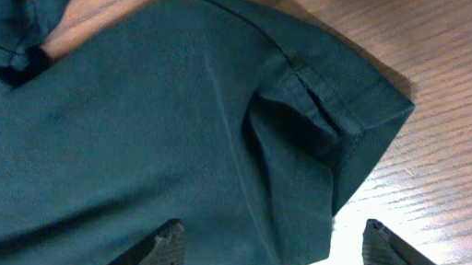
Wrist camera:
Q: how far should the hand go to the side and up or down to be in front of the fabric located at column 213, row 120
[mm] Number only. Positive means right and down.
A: -35, -6
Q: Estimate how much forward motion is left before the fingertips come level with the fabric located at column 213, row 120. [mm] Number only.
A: 88
